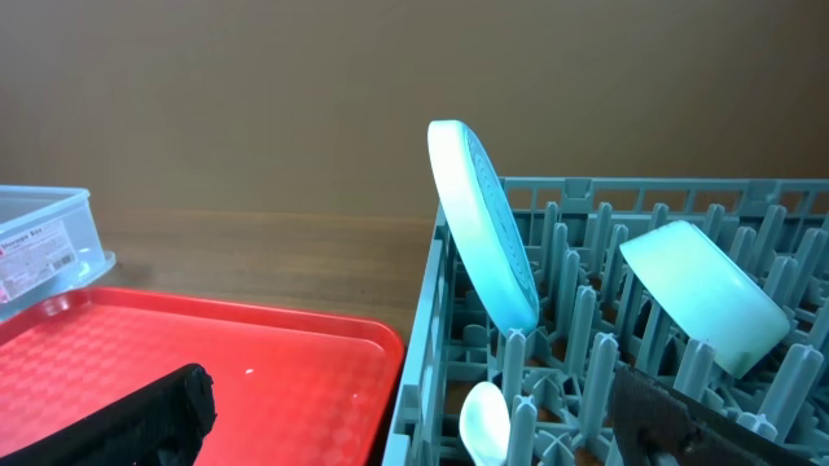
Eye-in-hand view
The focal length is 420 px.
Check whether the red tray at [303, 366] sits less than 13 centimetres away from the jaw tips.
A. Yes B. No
B
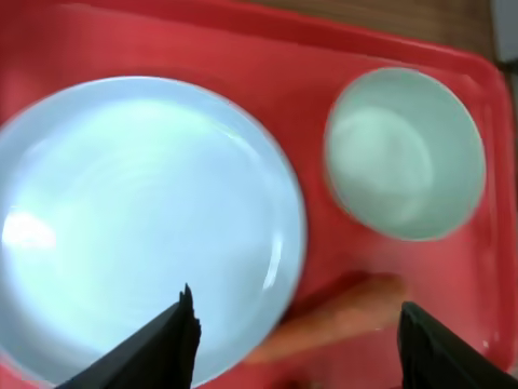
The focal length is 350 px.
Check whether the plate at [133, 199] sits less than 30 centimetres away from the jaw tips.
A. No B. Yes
B
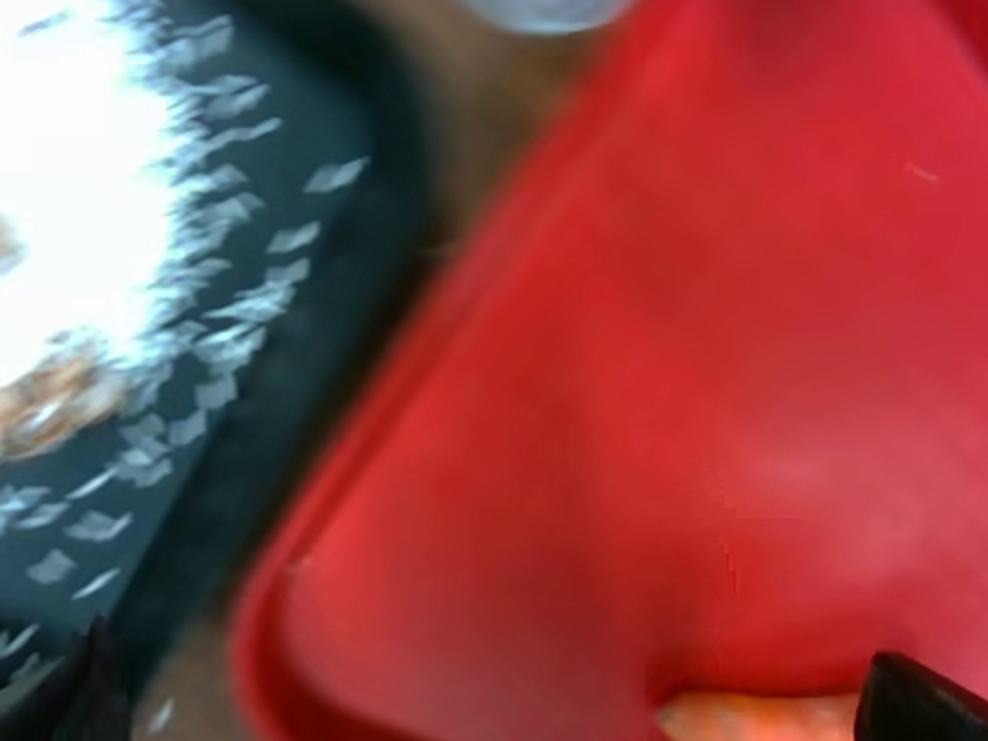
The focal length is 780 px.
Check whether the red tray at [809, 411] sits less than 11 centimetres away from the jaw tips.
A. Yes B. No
B
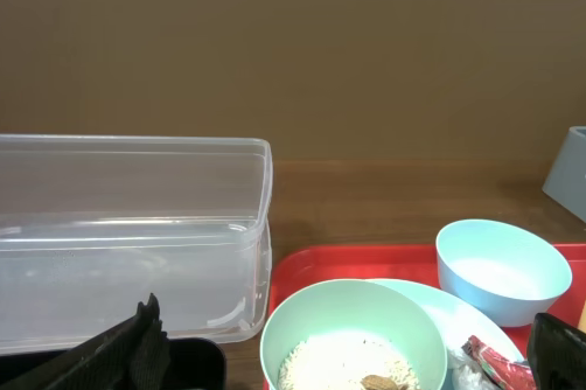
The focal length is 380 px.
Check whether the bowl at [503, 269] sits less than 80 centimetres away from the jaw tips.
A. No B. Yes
B
